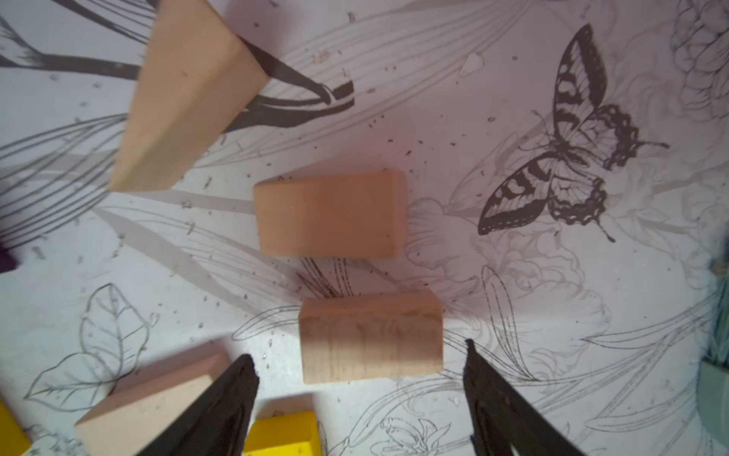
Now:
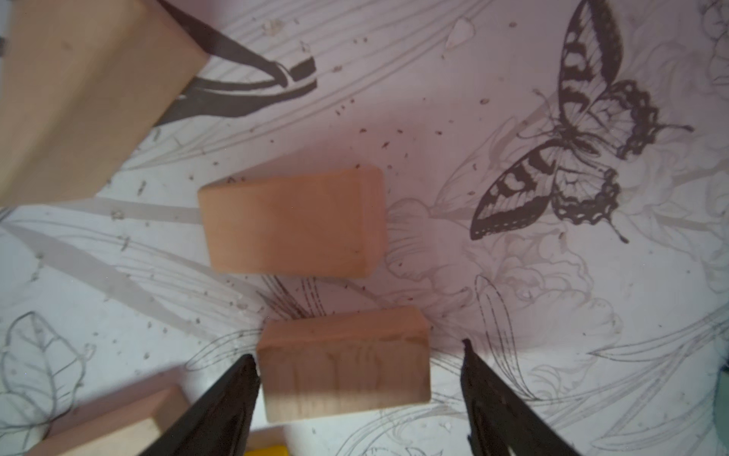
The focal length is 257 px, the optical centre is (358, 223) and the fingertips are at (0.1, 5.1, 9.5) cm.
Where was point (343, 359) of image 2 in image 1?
[370, 330]
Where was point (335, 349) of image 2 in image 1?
[364, 320]
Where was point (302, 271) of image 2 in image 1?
[339, 253]
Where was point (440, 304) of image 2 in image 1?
[451, 289]
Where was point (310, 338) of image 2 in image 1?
[343, 310]
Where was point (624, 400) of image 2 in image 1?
[614, 384]
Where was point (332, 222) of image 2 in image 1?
[366, 213]
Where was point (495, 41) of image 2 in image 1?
[500, 71]
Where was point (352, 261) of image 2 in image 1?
[383, 244]
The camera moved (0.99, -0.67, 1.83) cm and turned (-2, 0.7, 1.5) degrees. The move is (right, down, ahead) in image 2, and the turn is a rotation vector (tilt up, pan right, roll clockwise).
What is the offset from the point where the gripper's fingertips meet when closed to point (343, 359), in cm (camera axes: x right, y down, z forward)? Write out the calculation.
Same point in image 1: (370, 330)
Lens distortion: small
Corrected for the turn = (370, 330) rotated by (2, -0.7, -1.5) degrees = (369, 319)
Shift in y = 319 - 359 = -40 px
Pixels from centre = 319 - 223 = 96 px
Depth = (focal length * move down - pixels from centre * move ahead) / shift = (257 * (-0.67) - 96 * 1.83) / (-40) = (-172.19 - 175.68) / (-40) = -347.87 / (-40) = 8.7 cm
Right of the camera ~ -0.5 cm
Down from the camera ~ 4.3 cm
From the fingertips = (right, down, depth) - fingertips = (-0.5, 4.3, 8.7) - (0.1, 5.1, 9.5) = (-0.6, -0.8, -0.8) cm
Between the fingers? maybe
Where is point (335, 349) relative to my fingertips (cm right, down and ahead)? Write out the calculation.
Same point in image 1: (364, 320)
Lens distortion: small
Corrected for the turn = (364, 320) rotated by (2, -0.7, -1.5) degrees = (363, 310)
Shift in y = 310 - 349 = -39 px
Pixels from centre = 310 - 223 = 87 px
Depth = (focal length * move down - pixels from centre * move ahead) / shift = (257 * (-0.67) - 87 * 1.83) / (-39) = (-172.19 - 159.21) / (-39) = -331.4 / (-39) = 8.5 cm
Right of the camera ~ -0.8 cm
Down from the camera ~ 3.9 cm
From the fingertips = (right, down, depth) - fingertips = (-0.8, 3.9, 8.5) - (0.1, 5.1, 9.5) = (-0.9, -1.2, -1.0) cm
Between the fingers? maybe
